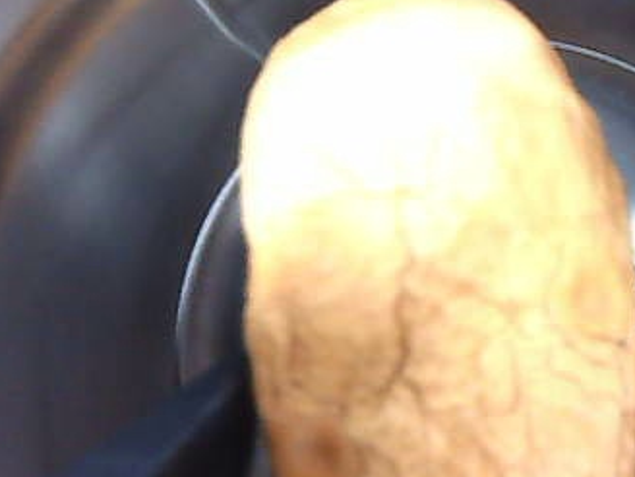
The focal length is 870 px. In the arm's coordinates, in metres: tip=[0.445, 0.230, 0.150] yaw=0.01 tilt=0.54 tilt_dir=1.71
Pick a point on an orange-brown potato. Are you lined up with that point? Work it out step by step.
Orange-brown potato: at (436, 324)
Spot straight below the gripper: (448, 375)
Offset right in the picture ≈ 0.001 m
Offset up in the picture ≈ 0.007 m
Picture right, in the arm's axes = (cos(yaw), sin(yaw)) = (cos(0.01), sin(0.01)) = (1.000, 0.010)
Picture up, in the arm's axes = (-sin(yaw), cos(yaw)) = (-0.010, 1.000)
Move = offset right * picture right + offset up * picture up = 0.001 * (1.000, 0.010) + 0.007 * (-0.010, 1.000) = (0.001, 0.007) m
New position = tip + move = (0.445, 0.230) + (0.001, 0.007) = (0.446, 0.237) m
Distance to move = sqrt(0.001^2 + 0.007^2) = 0.007 m
Lined up (within 0.02 m)? 0.007 < 0.02, so yes
